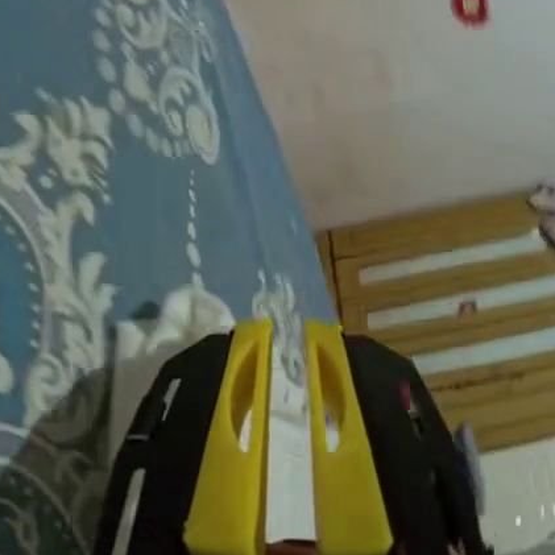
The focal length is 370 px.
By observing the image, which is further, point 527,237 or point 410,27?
point 527,237

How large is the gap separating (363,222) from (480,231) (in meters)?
1.24

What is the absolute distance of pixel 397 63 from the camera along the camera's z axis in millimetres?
2644

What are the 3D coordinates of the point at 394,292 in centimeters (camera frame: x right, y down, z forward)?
(108.9, 11.6, 333.9)

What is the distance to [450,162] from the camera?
10.800ft

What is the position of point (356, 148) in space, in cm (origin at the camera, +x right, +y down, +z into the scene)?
(71.0, -119.9, 328.2)

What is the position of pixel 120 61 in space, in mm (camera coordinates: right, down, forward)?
(-169, -240, 353)

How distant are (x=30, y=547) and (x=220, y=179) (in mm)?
515

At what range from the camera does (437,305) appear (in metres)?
3.10

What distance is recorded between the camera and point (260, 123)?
33.89 inches

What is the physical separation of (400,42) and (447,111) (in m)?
0.76

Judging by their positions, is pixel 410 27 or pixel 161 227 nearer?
pixel 161 227

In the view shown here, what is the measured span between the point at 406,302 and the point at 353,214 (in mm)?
1155

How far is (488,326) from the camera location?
2783 mm

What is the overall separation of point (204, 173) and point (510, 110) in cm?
345.1

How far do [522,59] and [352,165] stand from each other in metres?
1.82

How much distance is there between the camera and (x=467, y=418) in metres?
2.33

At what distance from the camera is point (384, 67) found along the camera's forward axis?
8.806ft

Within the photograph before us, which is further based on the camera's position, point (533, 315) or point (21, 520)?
point (533, 315)

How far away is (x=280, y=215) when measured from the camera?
87.8 centimetres

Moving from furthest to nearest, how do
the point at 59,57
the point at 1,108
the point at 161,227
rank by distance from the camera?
the point at 161,227 → the point at 59,57 → the point at 1,108

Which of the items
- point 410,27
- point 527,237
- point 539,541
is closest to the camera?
point 539,541

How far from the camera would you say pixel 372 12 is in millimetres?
2344
